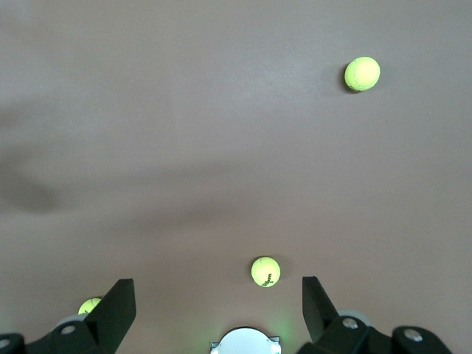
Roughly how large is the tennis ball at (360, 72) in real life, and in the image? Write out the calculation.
Actual size ≈ 6.4 cm
Edges: (351, 62), (373, 85)
Apparent size = √((373 - 351)² + (85 - 62)²) = 32 px
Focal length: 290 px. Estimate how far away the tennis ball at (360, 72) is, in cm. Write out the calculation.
Distance from the camera = focal length × actual size / apparent size = 290 × 6.4 / 32 = 58.0 cm
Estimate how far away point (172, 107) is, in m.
0.633
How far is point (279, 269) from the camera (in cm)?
67.1
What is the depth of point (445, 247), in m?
0.695
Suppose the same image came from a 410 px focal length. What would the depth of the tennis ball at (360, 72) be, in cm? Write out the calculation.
Distance from the camera = focal length × actual size / apparent size = 410 × 6.4 / 32 = 82.0 cm
